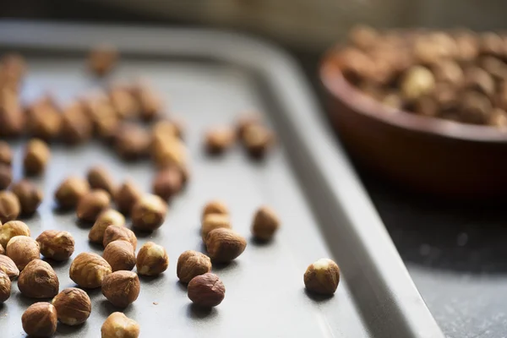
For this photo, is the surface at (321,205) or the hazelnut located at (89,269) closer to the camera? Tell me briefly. Looks like the hazelnut located at (89,269).
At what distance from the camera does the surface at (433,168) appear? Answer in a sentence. It's roughly 509 mm from the lens.
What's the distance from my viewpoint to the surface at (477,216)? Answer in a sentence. The camera is 520 mm from the surface at (477,216).
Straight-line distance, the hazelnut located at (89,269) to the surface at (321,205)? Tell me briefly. Around 130 mm.
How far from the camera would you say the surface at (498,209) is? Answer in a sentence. I'd estimate 524 mm.
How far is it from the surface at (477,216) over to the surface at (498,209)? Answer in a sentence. They're about 13 mm apart.
